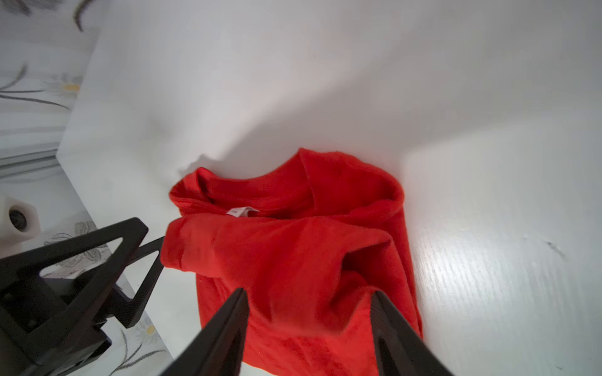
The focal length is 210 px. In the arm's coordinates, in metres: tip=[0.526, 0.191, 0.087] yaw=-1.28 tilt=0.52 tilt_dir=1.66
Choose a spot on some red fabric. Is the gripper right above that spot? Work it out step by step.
Red fabric: at (324, 205)
Going straight down, the gripper lands at: (353, 225)
Gap right in the image ≈ -0.017 m
Gap up in the image ≈ 0.017 m
Image right, in the arm's axes = (cos(yaw), sin(yaw)) = (cos(-1.28), sin(-1.28)) = (0.287, -0.958)
Image up, in the arm's axes = (-sin(yaw), cos(yaw)) = (0.958, 0.287)
Move = gap right × image right + gap up × image up = -0.017 × (0.287, -0.958) + 0.017 × (0.958, 0.287) = (0.011, 0.021) m
New position = tip + move = (0.526, 0.191) + (0.011, 0.021) = (0.537, 0.212) m
Distance to move = √(0.011² + 0.021²) = 0.024 m
Lined up (within 0.02 m)? 0.024 ≥ 0.02, so no
